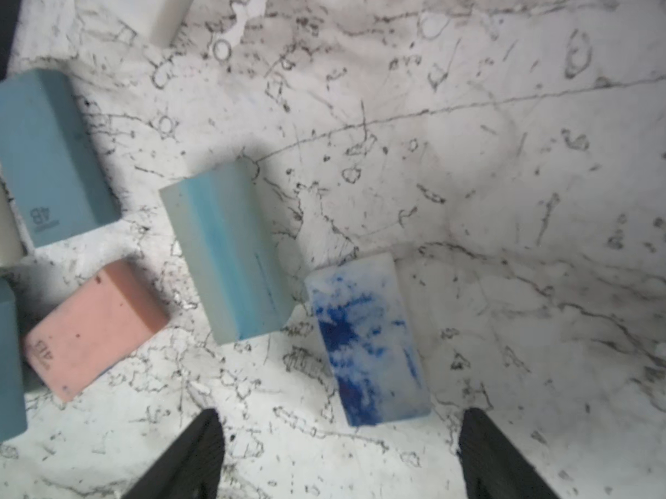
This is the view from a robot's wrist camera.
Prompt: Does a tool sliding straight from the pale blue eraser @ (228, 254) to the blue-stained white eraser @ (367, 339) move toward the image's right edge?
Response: yes

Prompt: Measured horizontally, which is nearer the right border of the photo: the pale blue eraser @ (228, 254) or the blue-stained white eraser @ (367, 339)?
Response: the blue-stained white eraser

